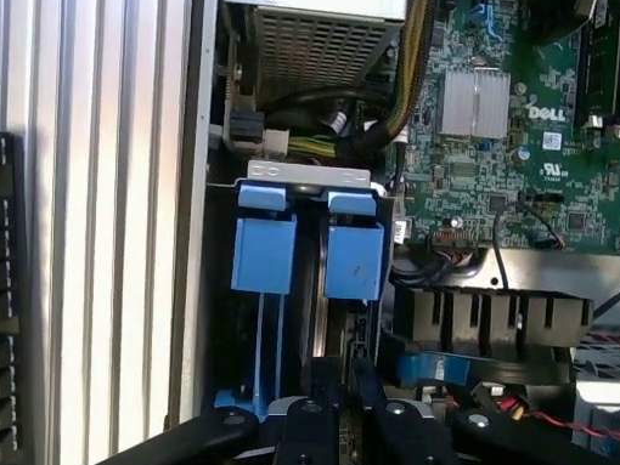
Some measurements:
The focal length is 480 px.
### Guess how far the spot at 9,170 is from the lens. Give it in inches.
11.6 in

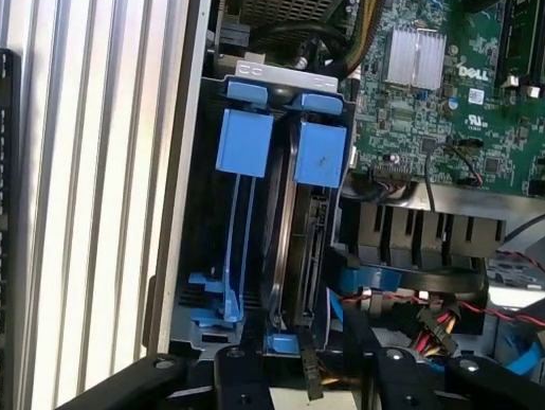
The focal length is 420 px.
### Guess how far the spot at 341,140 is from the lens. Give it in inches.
7.2 in

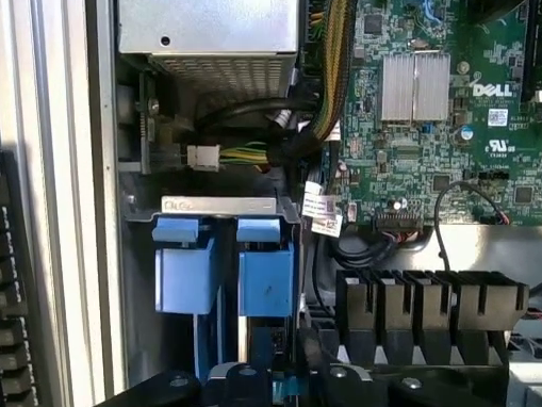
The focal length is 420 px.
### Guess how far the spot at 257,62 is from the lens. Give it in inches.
6.1 in

